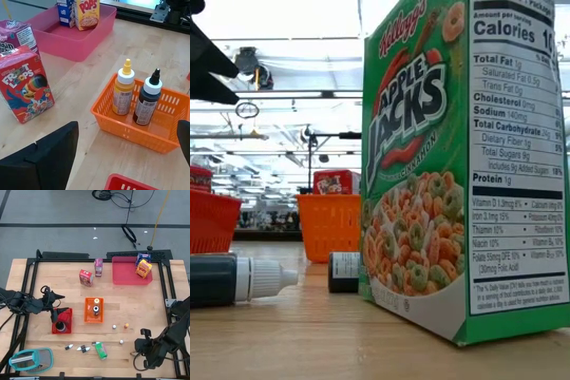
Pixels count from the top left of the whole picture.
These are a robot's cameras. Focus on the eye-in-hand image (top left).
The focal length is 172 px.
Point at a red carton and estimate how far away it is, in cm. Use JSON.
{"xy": [20, 84], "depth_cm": 27.0}
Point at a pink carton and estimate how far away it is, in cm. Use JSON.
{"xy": [10, 36], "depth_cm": 30.9}
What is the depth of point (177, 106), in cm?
32.7
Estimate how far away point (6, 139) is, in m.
0.292
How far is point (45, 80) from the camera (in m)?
0.301
